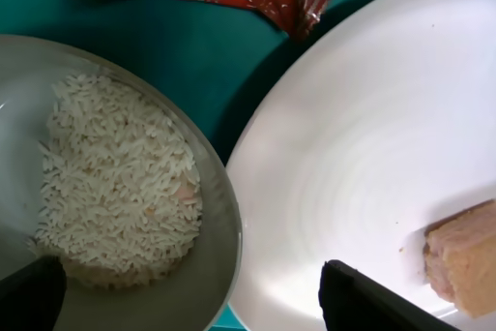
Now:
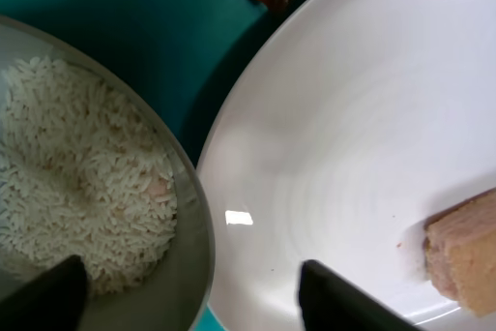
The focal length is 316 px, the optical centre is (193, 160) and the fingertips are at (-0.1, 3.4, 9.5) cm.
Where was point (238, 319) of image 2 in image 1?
[256, 316]
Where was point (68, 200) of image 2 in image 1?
[104, 200]
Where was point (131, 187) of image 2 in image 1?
[162, 190]
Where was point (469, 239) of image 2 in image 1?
[466, 246]
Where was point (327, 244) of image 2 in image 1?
[336, 246]
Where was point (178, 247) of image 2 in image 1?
[203, 245]
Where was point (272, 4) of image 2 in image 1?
[293, 33]
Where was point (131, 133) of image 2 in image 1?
[165, 142]
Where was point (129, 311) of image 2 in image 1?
[155, 301]
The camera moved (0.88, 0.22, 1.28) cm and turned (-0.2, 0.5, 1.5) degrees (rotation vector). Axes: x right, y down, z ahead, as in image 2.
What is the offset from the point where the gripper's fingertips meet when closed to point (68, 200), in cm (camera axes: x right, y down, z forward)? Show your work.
Match in image 1: (104, 200)
Lens distortion: small
Corrected for the turn = (104, 200) rotated by (0.2, -0.5, -1.5) degrees = (102, 201)
Disparity in x = 102 - 68 = 34 px
Pixels from centre = 102 - 193 = -91 px
Depth = (focal length * move right - pixels from centre * move ahead) / disparity = (316 * 0.88 - (-91) * 1.28) / 34 = (278.08 - (-116.48)) / 34 = 394.56 / 34 = 11.6 cm
Right of the camera = (x - centre x) * depth / focal length = (68 - 193) * 11.6 / 316 = -4.6 cm
Down from the camera = (y - centre y) * depth / focal length = (200 - 160) * 11.6 / 316 = 1.5 cm
From the fingertips = (right, down, depth) - fingertips = (-4.6, 1.5, 11.6) - (-0.1, 3.4, 9.5) = (-4.5, -1.9, 2.1) cm
Is that point where the fingertips would close? no
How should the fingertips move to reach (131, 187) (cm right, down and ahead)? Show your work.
Match in image 1: (162, 190)
Lens distortion: small
Corrected for the turn = (162, 190) rotated by (0.2, -0.5, -1.5) degrees = (160, 190)
Disparity in x = 160 - 131 = 29 px
Pixels from centre = 160 - 193 = -33 px
Depth = (focal length * move right - pixels from centre * move ahead) / disparity = (316 * 0.88 - (-33) * 1.28) / 29 = (278.08 - (-42.24)) / 29 = 320.32 / 29 = 11.0 cm
Right of the camera = (x - centre x) * depth / focal length = (131 - 193) * 11.0 / 316 = -2.2 cm
Down from the camera = (y - centre y) * depth / focal length = (187 - 160) * 11.0 / 316 = 0.9 cm
From the fingertips = (right, down, depth) - fingertips = (-2.2, 0.9, 11.0) - (-0.1, 3.4, 9.5) = (-2.1, -2.5, 1.5) cm
Is that point where the fingertips would close? no
